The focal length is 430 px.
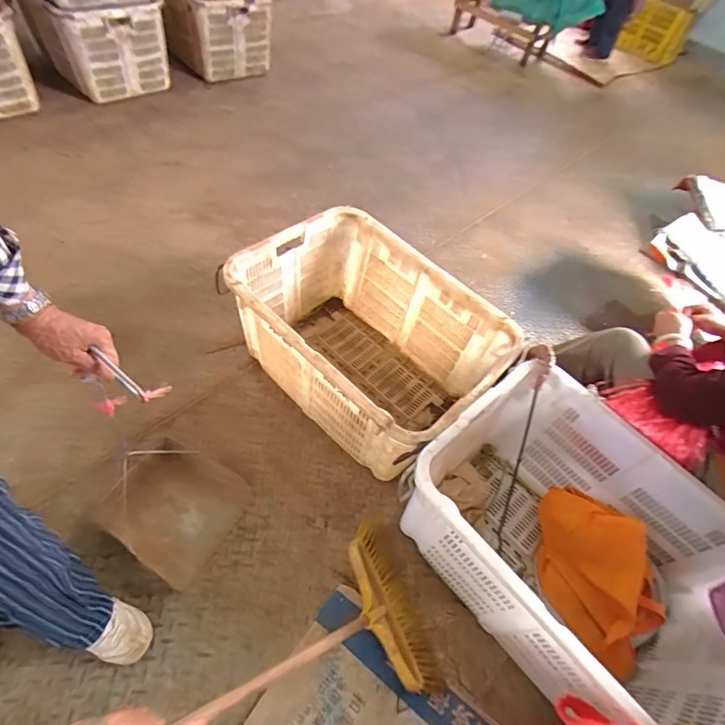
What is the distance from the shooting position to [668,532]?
94.0cm

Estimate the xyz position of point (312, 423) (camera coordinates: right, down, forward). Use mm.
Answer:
(-140, 170, 1196)

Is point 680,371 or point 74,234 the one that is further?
point 74,234

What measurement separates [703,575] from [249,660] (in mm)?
980

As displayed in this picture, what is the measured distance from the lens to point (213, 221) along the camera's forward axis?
1.588 metres

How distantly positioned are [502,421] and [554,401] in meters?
0.170

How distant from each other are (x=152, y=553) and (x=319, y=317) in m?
0.809

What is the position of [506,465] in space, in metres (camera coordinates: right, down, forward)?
(0.404, 0.289, 1.200)

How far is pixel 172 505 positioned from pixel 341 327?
2.375ft

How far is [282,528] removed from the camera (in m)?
1.034

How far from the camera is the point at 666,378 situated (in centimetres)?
88.4

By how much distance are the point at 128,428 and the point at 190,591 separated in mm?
438

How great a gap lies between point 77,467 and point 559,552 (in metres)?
1.182

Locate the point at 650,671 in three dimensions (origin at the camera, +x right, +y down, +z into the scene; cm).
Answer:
(60.2, 64.7, 88.4)

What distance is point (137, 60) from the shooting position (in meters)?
1.684

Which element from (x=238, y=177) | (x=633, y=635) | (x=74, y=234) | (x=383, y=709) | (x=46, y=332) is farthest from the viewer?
(x=238, y=177)

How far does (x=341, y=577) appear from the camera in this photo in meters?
0.994

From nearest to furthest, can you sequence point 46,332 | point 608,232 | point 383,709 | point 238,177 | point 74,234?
point 46,332, point 383,709, point 74,234, point 238,177, point 608,232

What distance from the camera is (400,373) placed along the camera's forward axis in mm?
1349

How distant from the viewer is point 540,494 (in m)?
1.152

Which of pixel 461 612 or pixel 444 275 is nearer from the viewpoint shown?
pixel 461 612

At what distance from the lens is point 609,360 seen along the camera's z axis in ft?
3.258

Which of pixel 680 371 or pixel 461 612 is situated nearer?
pixel 680 371
